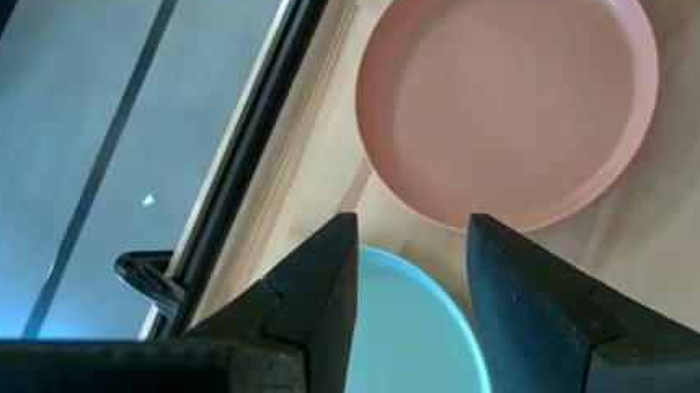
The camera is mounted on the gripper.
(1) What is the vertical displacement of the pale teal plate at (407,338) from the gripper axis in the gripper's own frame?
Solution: Down: 6.9 in
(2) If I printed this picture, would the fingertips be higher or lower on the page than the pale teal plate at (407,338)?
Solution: Higher
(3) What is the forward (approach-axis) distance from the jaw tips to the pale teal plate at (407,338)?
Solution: 7.0 in
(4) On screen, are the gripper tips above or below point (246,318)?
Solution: Above
